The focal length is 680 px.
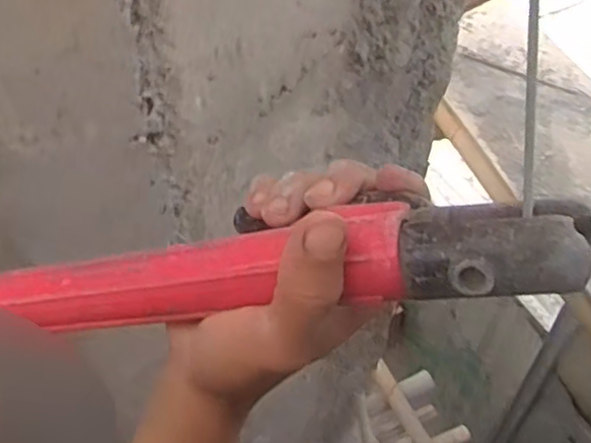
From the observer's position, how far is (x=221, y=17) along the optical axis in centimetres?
64.8

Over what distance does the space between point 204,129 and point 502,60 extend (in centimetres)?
115.7

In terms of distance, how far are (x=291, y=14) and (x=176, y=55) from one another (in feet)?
0.503

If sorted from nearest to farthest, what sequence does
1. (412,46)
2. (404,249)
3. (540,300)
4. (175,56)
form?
(404,249) → (175,56) → (412,46) → (540,300)

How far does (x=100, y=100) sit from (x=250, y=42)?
17.1 cm

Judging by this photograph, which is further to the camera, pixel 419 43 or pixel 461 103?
pixel 461 103

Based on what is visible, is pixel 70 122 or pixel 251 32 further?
pixel 251 32

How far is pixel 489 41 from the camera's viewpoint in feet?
5.647

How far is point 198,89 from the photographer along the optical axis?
0.680 meters

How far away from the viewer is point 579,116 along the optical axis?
1.499m

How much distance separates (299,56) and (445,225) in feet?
1.906

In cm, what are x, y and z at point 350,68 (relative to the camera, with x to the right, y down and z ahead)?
(6.9, -19.4, 86.9)

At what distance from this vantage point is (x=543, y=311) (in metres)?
2.692

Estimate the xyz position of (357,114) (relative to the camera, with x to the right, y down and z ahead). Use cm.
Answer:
(8.6, -14.9, 95.0)

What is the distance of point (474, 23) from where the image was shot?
1.775 meters

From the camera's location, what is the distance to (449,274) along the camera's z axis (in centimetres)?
23.0

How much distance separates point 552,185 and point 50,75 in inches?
41.59

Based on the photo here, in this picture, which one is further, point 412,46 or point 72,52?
point 412,46

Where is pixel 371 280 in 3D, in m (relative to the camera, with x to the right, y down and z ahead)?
(0.027, 0.021, 0.246)

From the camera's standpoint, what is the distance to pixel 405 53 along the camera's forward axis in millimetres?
944

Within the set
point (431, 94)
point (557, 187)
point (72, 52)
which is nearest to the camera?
point (72, 52)

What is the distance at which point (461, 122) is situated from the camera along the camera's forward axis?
1.521 meters

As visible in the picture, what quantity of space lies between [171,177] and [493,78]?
3.485ft
